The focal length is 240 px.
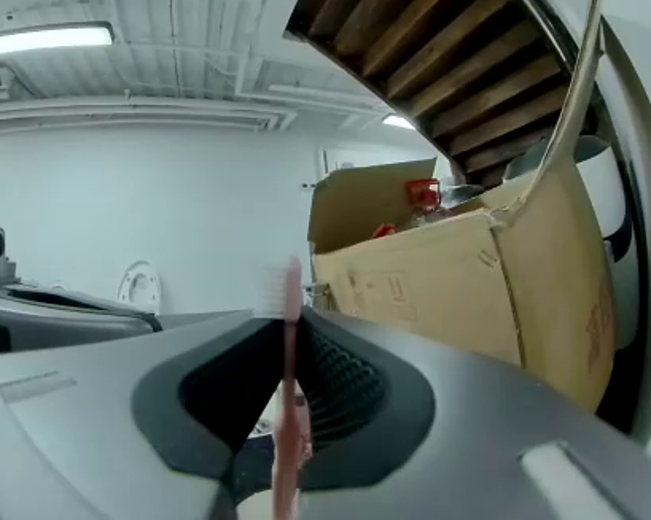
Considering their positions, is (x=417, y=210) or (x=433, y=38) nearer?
(x=417, y=210)

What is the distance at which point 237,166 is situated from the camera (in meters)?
2.380

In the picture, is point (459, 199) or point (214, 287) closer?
point (459, 199)

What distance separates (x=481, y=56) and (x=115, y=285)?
11.670 feet

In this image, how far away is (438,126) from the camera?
174.5 centimetres

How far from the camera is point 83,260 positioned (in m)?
1.726

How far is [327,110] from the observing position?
246.3 cm

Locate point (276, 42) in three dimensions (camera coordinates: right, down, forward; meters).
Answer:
(-0.332, -1.593, 1.281)

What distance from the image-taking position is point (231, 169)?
235.4 cm

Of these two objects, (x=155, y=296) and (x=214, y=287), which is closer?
(x=155, y=296)

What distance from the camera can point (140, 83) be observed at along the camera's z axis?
1.574 meters

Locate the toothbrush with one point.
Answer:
(290, 417)

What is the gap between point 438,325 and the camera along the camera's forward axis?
0.929 ft

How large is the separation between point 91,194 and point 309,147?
2.564 metres

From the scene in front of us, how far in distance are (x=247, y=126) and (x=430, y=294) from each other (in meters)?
2.745

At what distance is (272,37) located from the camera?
4.036 ft

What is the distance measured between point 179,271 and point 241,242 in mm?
697

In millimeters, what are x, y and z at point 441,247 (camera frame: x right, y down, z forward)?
(122, -9, 247)
